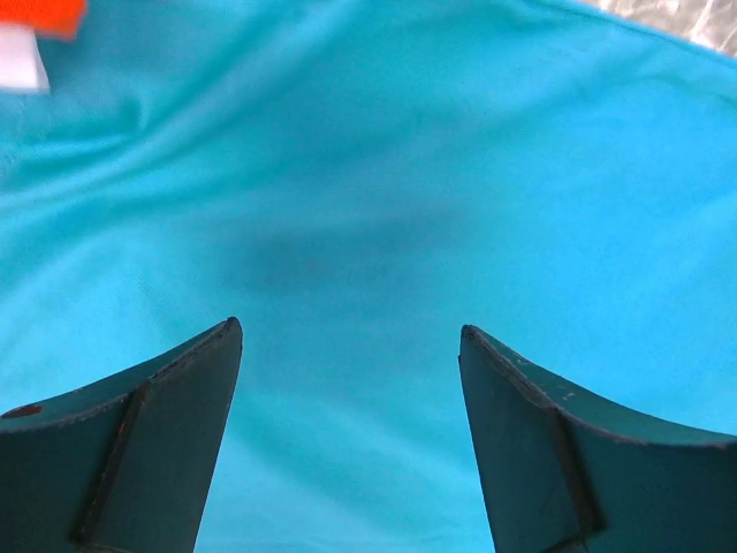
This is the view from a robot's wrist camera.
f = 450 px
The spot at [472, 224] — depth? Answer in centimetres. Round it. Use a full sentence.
Along the camera's viewing axis, the spot at [472, 224] is 23 cm out.
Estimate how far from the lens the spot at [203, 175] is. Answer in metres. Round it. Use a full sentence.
The spot at [203, 175] is at a depth of 0.18 m.
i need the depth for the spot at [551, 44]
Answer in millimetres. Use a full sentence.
The depth of the spot at [551, 44] is 206 mm.
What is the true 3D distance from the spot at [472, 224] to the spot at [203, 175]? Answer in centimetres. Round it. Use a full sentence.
The direct distance between the spot at [472, 224] and the spot at [203, 175] works out to 13 cm.
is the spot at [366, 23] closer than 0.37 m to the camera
Yes
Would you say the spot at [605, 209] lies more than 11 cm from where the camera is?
Yes
